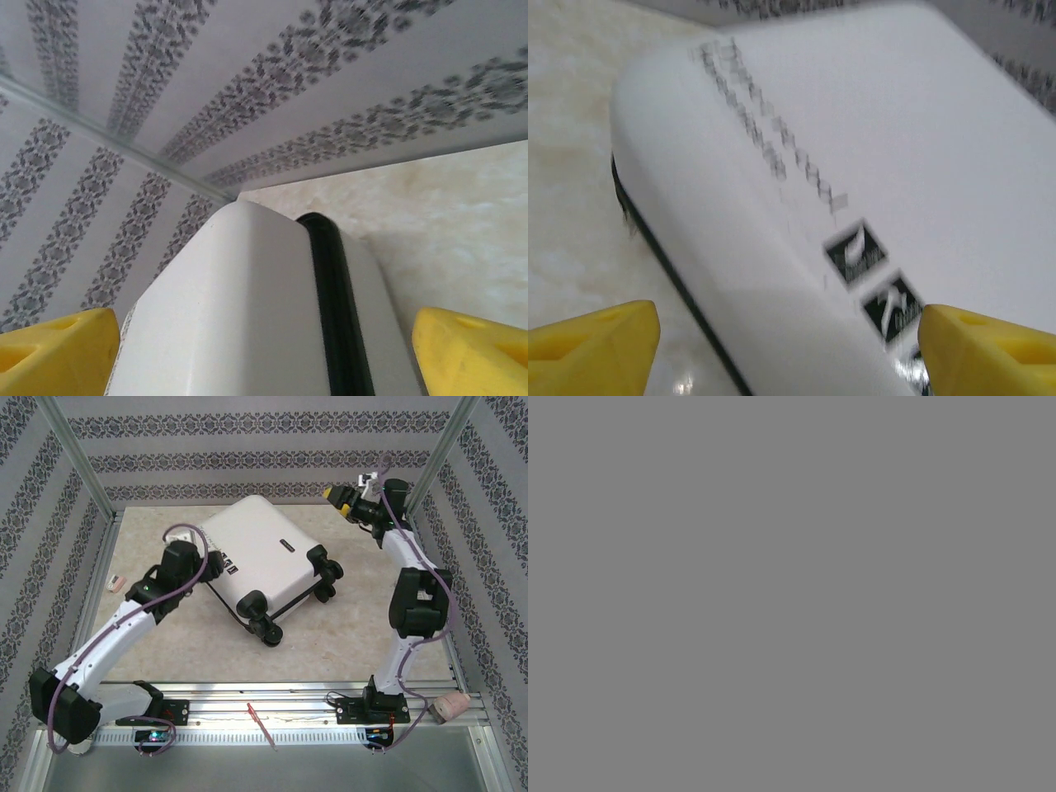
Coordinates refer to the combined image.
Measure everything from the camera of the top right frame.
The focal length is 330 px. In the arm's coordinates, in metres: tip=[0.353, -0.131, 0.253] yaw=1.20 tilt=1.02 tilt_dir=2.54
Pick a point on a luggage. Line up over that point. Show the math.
Luggage: at (858, 124)
Going straight down, the gripper lands at: (693, 363)
Offset right in the image: about 0.048 m
Offset up in the image: about 0.109 m
Image right, in the arm's axes = (cos(yaw), sin(yaw)) = (cos(1.20), sin(1.20)) = (0.362, 0.932)
Image up, in the arm's axes = (-sin(yaw), cos(yaw)) = (-0.932, 0.362)
Move = offset right * image right + offset up * image up = 0.048 * (0.362, 0.932) + 0.109 * (-0.932, 0.362) = (-0.084, 0.084) m
New position = tip + move = (0.353, -0.131) + (-0.084, 0.084) = (0.269, -0.047) m
Distance to move = sqrt((-0.084)^2 + 0.084^2) = 0.119 m
Lined up before moving (within 0.02 m)? 0.119 >= 0.02, so no
